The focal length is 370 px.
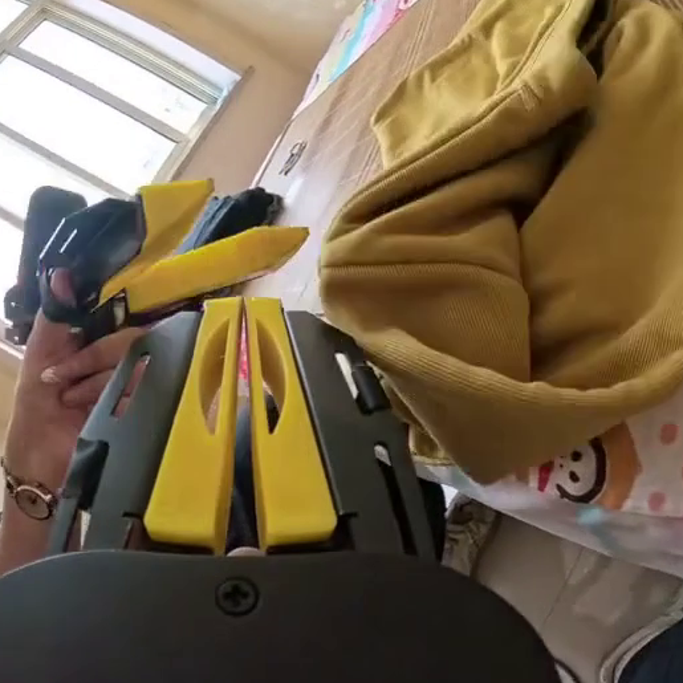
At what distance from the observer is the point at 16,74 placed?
116.2 centimetres

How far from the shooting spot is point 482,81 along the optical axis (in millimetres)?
344

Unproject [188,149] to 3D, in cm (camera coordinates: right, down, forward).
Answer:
(-70.9, -95.4, 156.6)

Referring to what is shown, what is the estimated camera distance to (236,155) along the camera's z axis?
1.647 m

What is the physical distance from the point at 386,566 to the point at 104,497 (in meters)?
0.051

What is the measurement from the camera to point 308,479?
0.233ft

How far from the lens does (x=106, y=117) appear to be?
149.4 centimetres

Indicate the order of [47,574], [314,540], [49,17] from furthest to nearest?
[49,17]
[314,540]
[47,574]

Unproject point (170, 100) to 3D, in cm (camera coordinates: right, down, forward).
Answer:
(-92.1, -142.2, 172.3)

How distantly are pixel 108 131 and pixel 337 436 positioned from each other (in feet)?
7.151

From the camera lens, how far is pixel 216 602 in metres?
0.044

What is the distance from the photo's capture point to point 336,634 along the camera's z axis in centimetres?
4.5

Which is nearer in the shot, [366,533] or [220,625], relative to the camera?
[220,625]

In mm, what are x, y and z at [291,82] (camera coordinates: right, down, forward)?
(-205, -1466, 1812)

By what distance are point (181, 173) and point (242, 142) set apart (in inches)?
14.36

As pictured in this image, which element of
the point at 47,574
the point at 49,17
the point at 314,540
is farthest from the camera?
the point at 49,17

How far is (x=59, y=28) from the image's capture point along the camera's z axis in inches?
50.31

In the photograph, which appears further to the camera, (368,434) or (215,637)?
(368,434)

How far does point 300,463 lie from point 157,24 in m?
2.410

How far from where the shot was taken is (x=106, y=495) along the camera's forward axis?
56 mm

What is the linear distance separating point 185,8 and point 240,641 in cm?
259.0

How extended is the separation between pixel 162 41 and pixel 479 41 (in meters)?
2.076

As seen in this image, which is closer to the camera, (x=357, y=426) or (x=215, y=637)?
(x=215, y=637)
